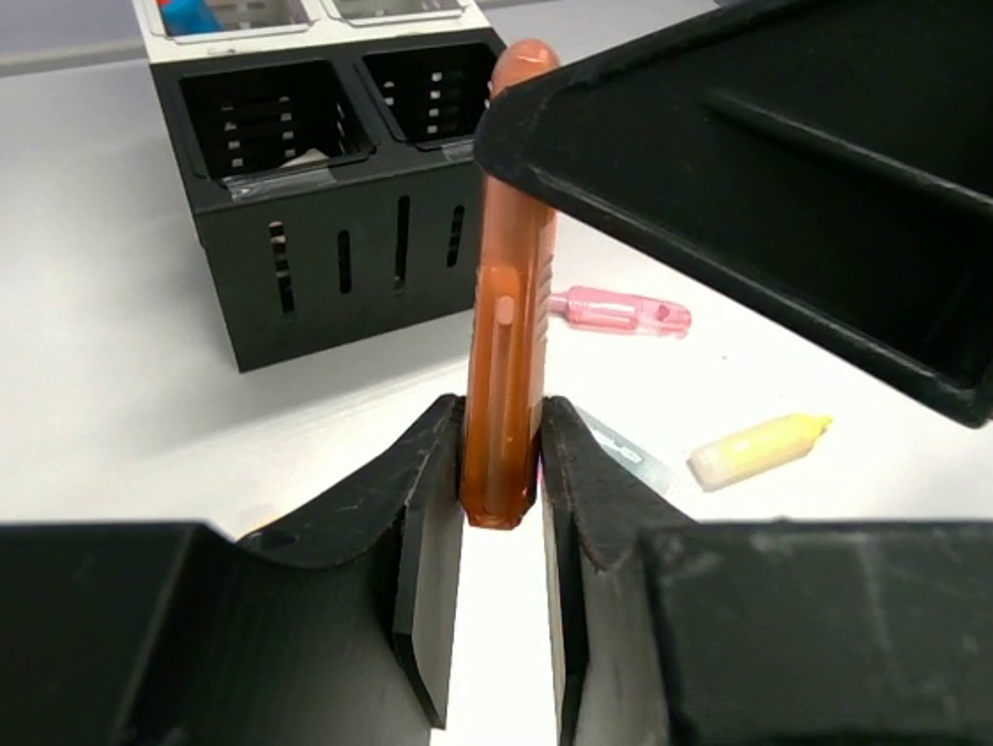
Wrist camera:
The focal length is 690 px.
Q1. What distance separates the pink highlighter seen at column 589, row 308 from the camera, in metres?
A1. ~0.459 m

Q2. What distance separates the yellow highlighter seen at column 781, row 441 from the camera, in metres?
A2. ~0.417 m

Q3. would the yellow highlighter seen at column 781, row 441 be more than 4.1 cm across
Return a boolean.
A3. False

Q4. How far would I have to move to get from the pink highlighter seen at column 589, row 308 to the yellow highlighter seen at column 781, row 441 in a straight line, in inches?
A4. ~5.7 in

